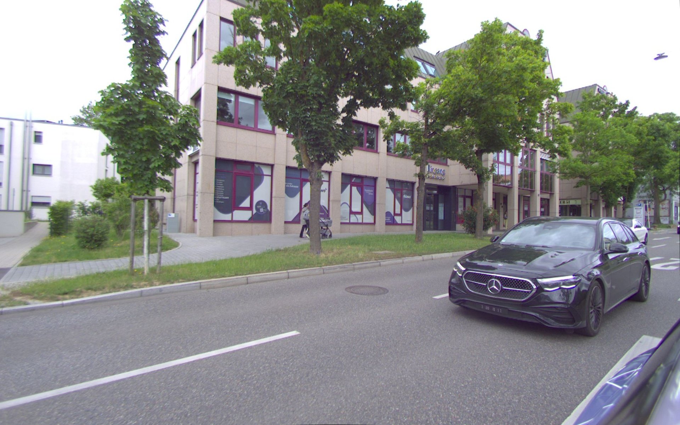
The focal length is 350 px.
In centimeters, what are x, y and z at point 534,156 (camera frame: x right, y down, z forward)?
(1666, -416, 2933)

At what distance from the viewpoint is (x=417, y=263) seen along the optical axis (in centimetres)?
1031

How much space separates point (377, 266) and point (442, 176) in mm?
18876

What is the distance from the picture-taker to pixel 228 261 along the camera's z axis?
29.3 ft

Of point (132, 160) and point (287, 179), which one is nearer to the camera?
point (132, 160)

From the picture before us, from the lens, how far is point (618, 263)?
17.2ft

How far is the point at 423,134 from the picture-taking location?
15125mm

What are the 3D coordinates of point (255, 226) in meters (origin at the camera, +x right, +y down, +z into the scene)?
(-4.14, 0.90, 18.13)

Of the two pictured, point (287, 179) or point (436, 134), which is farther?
point (287, 179)

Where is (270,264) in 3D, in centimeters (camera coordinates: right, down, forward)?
(-156, 129, 840)

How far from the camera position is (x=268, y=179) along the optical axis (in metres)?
18.6

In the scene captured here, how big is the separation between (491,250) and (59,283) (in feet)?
25.3

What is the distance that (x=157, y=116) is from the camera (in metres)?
7.63

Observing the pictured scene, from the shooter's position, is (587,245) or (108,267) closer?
(587,245)

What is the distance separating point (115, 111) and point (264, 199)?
36.4 feet

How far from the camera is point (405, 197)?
81.3 feet

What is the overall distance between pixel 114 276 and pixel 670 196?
63.9m

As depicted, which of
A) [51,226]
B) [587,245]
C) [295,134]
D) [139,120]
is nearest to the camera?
[587,245]

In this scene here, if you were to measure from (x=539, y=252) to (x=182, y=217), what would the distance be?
59.0 ft

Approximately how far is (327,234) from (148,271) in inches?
400

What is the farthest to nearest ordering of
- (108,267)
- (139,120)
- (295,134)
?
(295,134) > (108,267) > (139,120)

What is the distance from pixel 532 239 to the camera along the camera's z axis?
6895mm

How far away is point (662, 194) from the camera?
47.8 m
